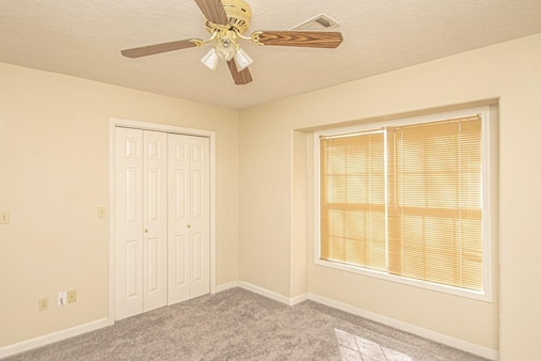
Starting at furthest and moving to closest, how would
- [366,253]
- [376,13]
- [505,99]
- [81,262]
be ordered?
1. [366,253]
2. [81,262]
3. [505,99]
4. [376,13]

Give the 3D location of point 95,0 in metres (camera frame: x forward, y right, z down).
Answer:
(1.71, -0.99, -1.02)

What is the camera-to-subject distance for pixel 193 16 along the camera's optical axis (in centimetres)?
190

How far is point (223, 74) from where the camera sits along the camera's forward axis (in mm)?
2976

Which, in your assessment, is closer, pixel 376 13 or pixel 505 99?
pixel 376 13

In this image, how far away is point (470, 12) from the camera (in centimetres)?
204

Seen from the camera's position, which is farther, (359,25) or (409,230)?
(409,230)

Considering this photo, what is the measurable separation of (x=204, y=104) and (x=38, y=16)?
2311mm

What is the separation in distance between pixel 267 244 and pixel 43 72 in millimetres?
3064

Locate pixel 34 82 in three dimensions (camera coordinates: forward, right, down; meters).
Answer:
(2.68, -2.13, -0.88)

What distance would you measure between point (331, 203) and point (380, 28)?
2.15 meters

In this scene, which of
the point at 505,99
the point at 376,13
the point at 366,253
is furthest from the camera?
the point at 366,253

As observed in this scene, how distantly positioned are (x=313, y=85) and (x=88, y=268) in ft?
9.77

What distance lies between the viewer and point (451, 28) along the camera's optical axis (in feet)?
7.34

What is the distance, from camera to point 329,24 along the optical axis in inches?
80.8

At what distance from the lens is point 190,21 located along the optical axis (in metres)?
1.96

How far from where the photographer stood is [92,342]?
280cm

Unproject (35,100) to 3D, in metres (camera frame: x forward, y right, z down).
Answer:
(2.69, -2.13, -0.72)

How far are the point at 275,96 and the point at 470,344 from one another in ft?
9.99

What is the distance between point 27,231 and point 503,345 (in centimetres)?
393

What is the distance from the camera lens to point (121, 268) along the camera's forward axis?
332cm

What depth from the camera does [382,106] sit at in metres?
3.13

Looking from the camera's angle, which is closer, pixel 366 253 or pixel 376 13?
pixel 376 13
